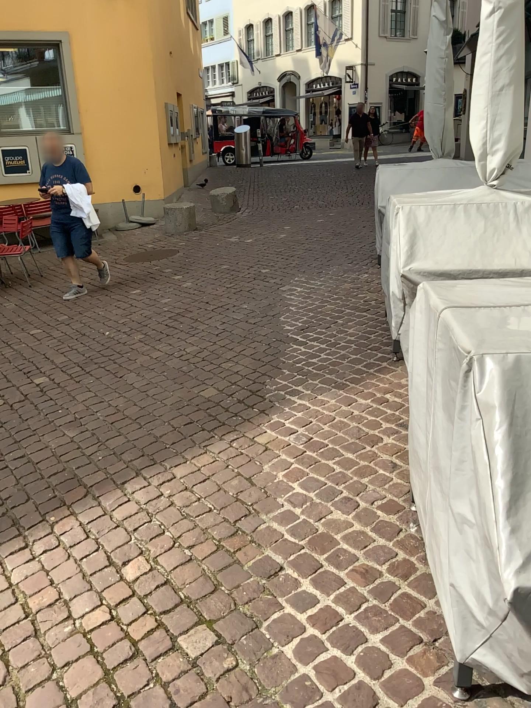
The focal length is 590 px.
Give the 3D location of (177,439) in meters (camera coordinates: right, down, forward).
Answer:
(-0.45, 0.48, 3.05)

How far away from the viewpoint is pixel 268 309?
495 cm

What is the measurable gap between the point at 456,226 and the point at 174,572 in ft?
7.94

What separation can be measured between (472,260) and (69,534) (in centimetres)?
245

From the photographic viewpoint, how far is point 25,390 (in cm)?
399

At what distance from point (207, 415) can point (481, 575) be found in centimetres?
220

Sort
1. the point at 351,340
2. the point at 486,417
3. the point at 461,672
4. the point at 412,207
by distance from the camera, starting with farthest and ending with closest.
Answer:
the point at 351,340 → the point at 412,207 → the point at 461,672 → the point at 486,417

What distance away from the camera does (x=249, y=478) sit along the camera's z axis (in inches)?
103

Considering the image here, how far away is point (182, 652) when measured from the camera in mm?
1754

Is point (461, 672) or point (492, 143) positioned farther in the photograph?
point (492, 143)

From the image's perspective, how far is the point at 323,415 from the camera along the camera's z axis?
3.09 m

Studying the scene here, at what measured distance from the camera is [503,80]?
339cm

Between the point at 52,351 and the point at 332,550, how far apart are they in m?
3.33

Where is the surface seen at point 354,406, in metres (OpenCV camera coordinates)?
(0.48, 0.32, 3.12)

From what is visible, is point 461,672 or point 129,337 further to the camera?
point 129,337

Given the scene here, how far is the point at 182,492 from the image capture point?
257 centimetres

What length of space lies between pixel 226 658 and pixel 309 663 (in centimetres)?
24

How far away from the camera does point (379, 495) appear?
237 centimetres

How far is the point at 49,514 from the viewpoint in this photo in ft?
8.32

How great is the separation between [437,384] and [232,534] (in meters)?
1.05

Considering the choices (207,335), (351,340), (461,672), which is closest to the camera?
(461,672)

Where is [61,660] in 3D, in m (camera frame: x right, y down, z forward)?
(-0.62, 0.96, 1.80)

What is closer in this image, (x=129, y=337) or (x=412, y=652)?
(x=412, y=652)
